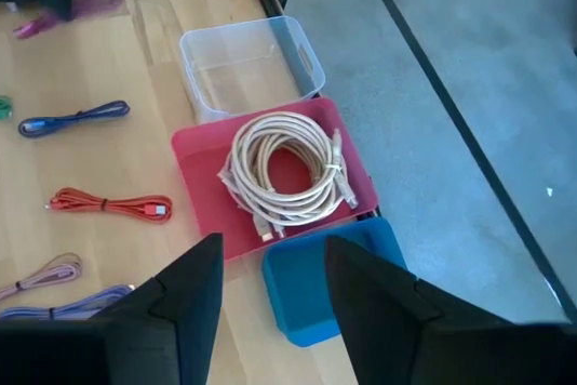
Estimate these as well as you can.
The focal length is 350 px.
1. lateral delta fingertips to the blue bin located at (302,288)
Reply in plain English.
About 0.07m right, I think.
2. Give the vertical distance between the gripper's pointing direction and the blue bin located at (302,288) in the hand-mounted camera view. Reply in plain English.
Moving 0.25m down aligns it.
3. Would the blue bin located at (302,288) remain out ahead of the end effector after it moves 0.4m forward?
No.
